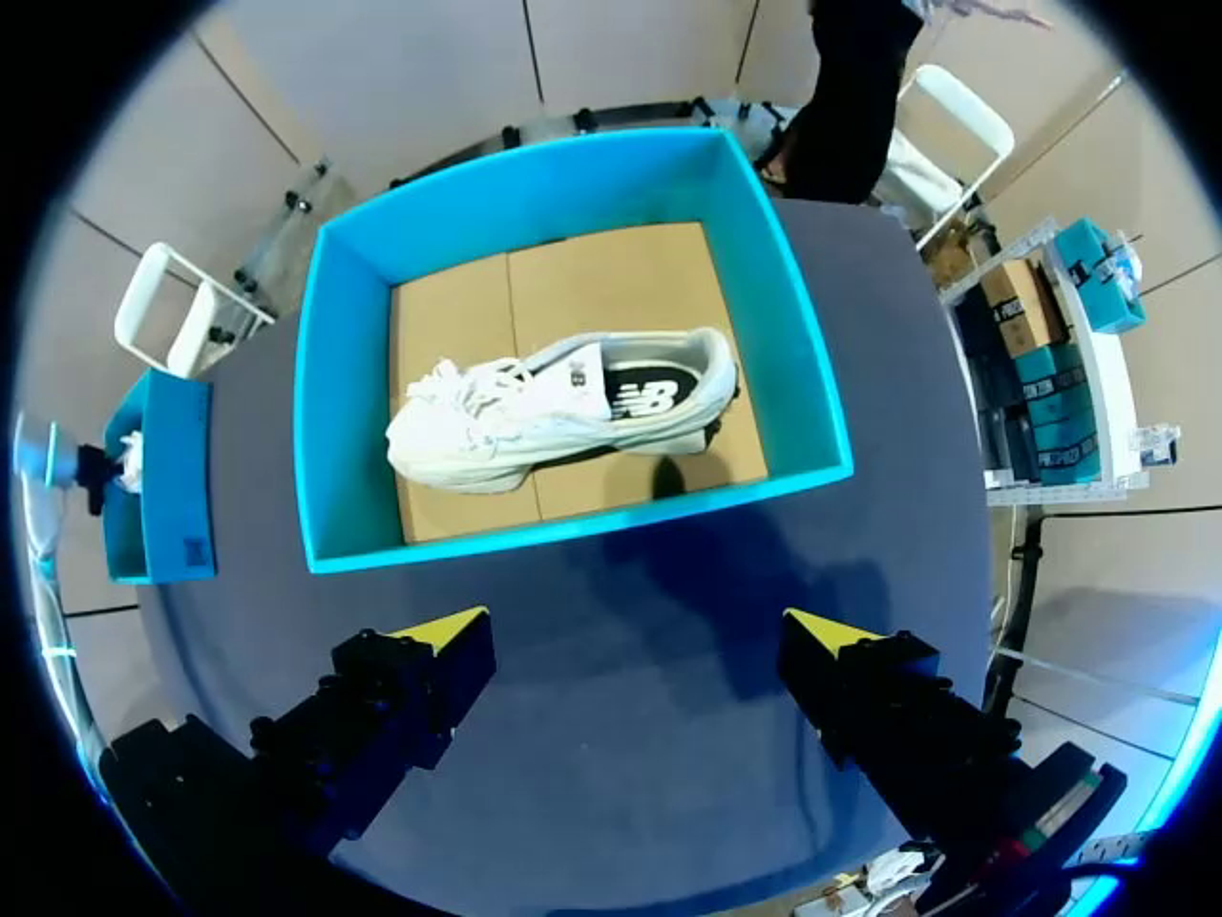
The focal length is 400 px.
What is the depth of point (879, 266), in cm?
38.9
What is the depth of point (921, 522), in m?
0.365
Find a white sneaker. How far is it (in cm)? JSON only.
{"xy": [554, 413], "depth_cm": 25.0}
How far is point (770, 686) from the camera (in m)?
0.348
